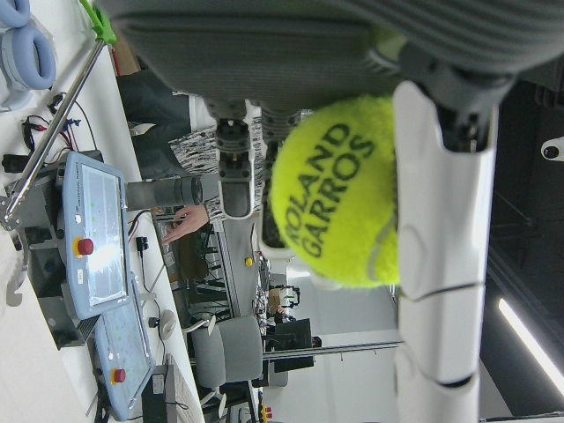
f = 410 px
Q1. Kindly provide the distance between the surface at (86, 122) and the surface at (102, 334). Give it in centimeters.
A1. Approximately 44.8 centimeters.

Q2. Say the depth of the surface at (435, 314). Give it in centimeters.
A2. Approximately 7.8 centimeters.

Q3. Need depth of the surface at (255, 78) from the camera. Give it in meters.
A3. Approximately 0.089 meters.

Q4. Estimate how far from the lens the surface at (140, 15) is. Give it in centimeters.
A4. Approximately 7.5 centimeters.

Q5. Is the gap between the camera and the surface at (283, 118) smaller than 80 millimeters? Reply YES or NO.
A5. NO.

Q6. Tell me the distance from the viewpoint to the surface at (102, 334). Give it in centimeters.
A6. Approximately 79.2 centimeters.

